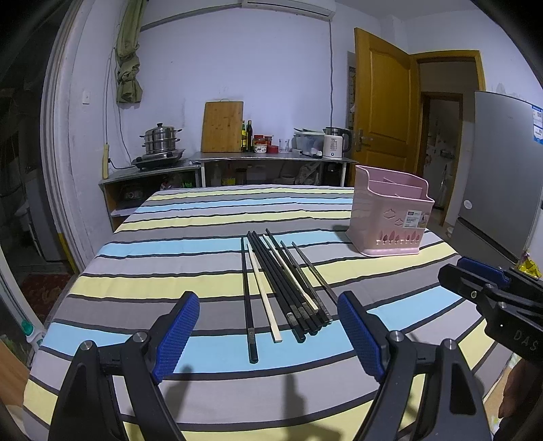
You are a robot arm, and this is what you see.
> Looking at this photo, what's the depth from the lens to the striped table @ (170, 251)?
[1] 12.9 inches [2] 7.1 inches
1
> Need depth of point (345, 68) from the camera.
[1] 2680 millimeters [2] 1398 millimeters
2
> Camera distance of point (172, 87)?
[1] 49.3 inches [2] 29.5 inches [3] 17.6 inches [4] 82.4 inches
1
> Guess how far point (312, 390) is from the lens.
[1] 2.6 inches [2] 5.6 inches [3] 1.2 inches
2
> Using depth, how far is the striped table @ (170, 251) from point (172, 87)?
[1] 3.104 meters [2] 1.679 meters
2
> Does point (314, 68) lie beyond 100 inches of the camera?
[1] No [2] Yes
1
